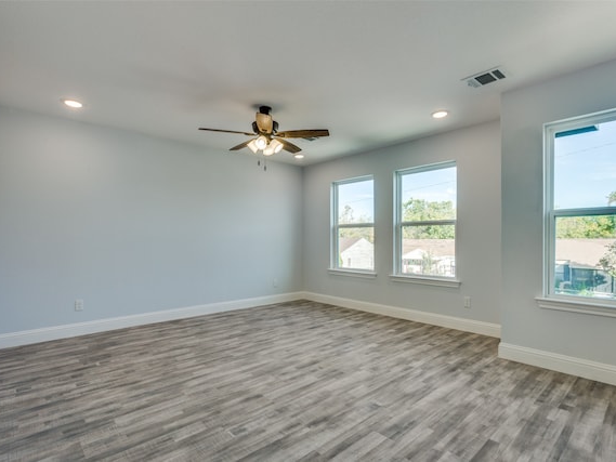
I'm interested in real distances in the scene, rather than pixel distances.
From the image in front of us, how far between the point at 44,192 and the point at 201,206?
78.8 inches

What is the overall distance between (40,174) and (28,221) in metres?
0.56

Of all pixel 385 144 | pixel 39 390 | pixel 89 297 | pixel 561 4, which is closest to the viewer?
pixel 561 4

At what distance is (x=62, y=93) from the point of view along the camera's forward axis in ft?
11.0

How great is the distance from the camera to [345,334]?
4.26 meters

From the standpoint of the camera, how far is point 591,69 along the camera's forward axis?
2.97 meters

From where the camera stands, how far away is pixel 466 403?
2.52 meters

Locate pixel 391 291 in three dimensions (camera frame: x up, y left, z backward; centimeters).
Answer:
(-94, -130, -532)

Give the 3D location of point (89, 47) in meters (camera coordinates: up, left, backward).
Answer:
(1.40, 1.66, -2.53)

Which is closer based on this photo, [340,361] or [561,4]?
[561,4]

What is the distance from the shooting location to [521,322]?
11.0 ft

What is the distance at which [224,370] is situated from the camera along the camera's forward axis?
3082 millimetres

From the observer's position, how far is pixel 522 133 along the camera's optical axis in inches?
131

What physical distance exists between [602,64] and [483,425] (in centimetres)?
306

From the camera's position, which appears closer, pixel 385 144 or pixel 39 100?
pixel 39 100

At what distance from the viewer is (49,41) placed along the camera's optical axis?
2457 millimetres

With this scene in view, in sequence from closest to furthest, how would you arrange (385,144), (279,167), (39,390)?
(39,390), (385,144), (279,167)

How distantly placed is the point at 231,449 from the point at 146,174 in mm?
3946

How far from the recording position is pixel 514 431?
218 centimetres

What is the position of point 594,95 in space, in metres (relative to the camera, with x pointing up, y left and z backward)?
(1.16, -2.45, -2.95)

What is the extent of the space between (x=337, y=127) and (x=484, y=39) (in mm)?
2116

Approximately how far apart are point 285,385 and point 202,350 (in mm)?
1273
